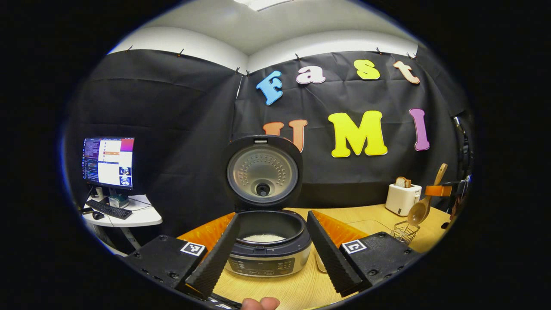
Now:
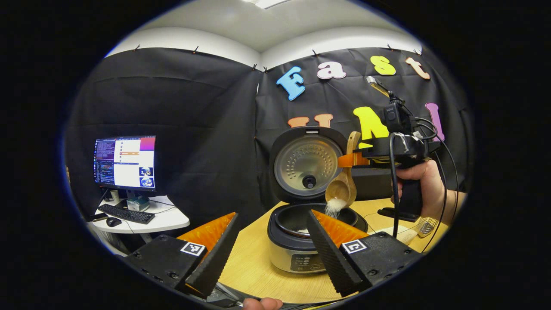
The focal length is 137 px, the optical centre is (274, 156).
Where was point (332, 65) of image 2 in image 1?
[313, 69]
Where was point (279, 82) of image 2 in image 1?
[258, 86]
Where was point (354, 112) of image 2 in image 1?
[329, 118]
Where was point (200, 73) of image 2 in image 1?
[183, 76]
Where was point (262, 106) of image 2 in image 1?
[240, 110]
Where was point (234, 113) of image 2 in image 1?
[212, 116]
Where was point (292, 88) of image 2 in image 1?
[270, 93]
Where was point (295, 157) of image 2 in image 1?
[246, 165]
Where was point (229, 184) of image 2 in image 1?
[203, 186]
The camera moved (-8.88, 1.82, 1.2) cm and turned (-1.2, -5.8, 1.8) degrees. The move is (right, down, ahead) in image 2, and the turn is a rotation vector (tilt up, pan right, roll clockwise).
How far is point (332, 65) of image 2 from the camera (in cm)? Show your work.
Same point in image 1: (313, 69)
Lens distortion: too large to triangulate
Depth by eye ~ 72.6 cm
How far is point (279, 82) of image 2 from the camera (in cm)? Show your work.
Same point in image 1: (258, 86)
Lens distortion: too large to triangulate
Depth by eye ~ 98.8 cm
